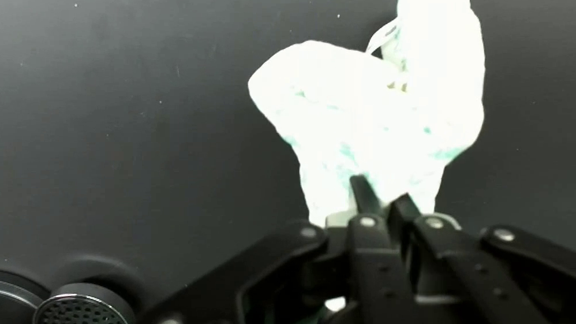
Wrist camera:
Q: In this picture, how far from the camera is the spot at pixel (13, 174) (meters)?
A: It's about 0.366 m away.
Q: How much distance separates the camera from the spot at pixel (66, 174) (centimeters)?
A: It's roughly 36.5 cm from the lens.
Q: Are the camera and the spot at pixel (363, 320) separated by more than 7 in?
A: No.
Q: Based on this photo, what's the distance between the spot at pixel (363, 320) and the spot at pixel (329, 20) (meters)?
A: It comes to 0.263 m.
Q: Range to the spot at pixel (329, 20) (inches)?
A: Approximately 12.1 in.
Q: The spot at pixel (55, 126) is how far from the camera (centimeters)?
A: Maybe 34.7 cm.
